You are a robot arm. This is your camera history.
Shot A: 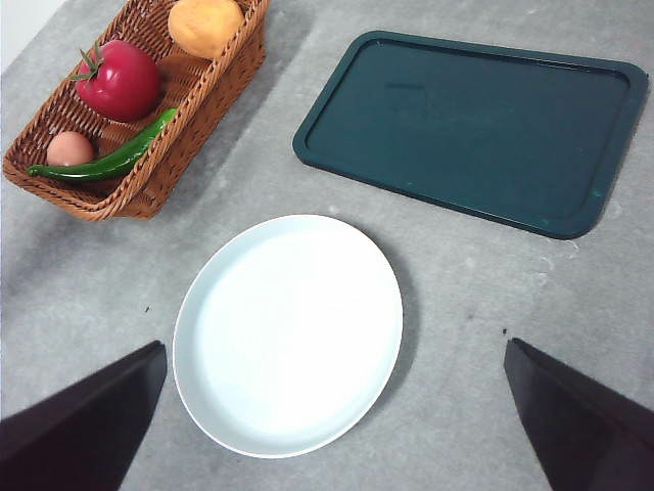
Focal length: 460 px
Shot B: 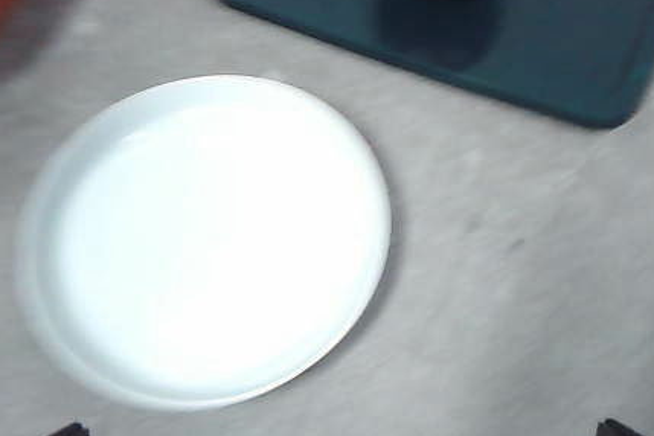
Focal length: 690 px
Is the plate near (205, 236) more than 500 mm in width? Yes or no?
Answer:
no
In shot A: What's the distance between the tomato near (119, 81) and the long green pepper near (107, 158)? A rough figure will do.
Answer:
84 mm
